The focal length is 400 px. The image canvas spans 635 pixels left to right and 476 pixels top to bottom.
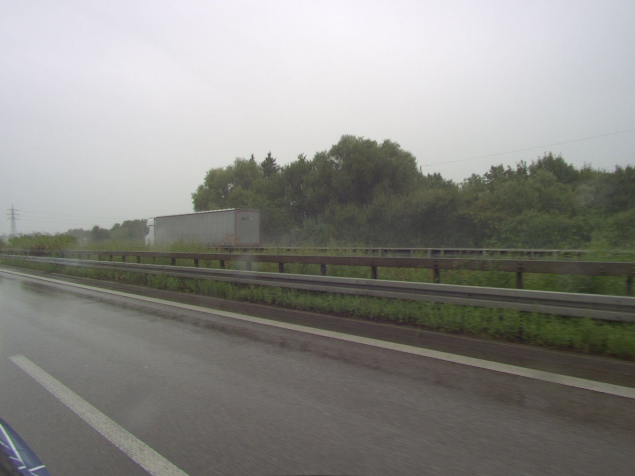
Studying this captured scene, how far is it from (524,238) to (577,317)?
78.1 ft

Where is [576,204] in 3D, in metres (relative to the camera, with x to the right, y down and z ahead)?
(21.99, -2.82, 33.59)

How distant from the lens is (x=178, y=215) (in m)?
37.4

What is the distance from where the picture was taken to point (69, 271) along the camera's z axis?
18.2 metres

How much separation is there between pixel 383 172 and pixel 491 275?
41.3 m

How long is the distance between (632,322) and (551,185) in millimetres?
37521

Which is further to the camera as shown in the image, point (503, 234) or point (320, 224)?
point (320, 224)

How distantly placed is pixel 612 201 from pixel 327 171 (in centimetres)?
3192

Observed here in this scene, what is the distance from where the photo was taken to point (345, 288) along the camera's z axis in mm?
7765

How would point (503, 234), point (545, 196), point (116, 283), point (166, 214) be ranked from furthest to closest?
point (166, 214) → point (545, 196) → point (503, 234) → point (116, 283)

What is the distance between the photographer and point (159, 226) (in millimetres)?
40220

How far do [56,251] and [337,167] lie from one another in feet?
112

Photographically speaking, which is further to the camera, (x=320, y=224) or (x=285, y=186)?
(x=285, y=186)

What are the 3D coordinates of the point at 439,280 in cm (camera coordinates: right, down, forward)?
(209, 71, 677)

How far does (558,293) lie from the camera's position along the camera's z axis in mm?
5349

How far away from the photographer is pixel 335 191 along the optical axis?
164 feet

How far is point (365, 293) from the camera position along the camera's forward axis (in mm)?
7391

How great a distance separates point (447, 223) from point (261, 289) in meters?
24.4

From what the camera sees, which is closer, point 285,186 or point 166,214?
point 166,214

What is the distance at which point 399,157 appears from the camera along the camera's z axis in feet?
155

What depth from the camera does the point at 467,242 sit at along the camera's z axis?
2942 centimetres

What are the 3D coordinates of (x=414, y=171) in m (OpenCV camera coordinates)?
(12.63, -8.48, 51.65)

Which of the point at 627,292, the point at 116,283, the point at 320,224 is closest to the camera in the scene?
the point at 627,292
